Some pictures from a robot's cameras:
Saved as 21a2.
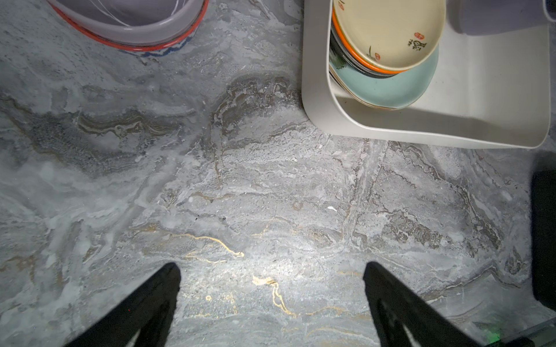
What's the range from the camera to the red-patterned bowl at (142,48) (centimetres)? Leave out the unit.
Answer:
15.1
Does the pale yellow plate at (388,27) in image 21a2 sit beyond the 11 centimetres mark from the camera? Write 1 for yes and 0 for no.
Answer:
1
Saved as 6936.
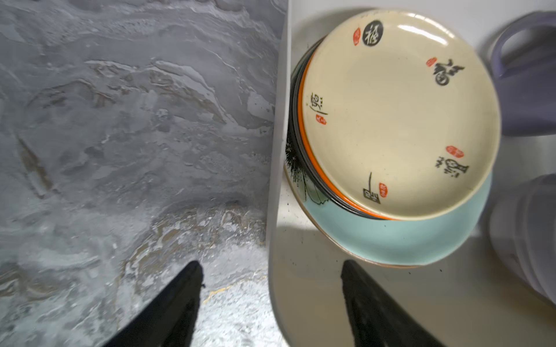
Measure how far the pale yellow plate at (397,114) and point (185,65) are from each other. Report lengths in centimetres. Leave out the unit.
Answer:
19.2
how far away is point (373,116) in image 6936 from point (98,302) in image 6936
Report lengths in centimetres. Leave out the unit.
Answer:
25.2
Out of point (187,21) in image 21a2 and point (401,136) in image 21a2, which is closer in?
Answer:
point (187,21) in image 21a2
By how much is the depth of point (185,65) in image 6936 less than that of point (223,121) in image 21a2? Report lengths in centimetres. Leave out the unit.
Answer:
3.8
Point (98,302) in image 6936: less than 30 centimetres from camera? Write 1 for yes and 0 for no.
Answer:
1
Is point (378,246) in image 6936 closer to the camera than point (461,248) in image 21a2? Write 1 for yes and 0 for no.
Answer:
1
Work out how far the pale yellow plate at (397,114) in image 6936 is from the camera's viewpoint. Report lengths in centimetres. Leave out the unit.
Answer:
16.0
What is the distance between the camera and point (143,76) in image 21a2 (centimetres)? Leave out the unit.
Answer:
20.0
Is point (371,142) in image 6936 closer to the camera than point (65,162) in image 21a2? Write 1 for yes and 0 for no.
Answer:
1
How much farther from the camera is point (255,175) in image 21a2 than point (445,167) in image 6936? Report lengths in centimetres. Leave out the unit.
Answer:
7.5
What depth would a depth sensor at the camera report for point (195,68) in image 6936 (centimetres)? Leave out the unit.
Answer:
18.5
